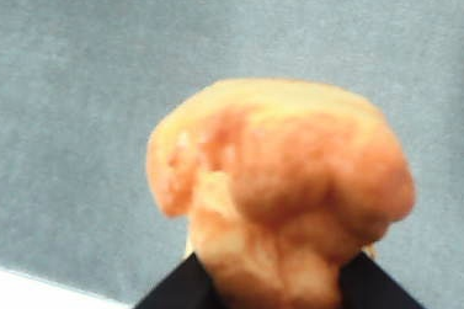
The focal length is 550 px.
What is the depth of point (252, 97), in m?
0.098
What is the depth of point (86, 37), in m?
0.383
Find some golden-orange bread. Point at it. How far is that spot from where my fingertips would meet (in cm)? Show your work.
Where the fingertips would meet: pixel (278, 245), depth ≈ 12.3 cm
Golden-orange bread: pixel (284, 171), depth ≈ 8.6 cm
Ahead = object depth − fingertip depth = 8.6 − 12.3 = -3.7 cm
Right of the fingertips ≈ 0.1 cm
Down from the fingertips ≈ -2.0 cm
Straight-line distance = √(ahead² + right² + down²) = √((-3.7)² + 0.1² + (-2.0)²) = 4.2 cm
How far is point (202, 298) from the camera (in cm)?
8.9
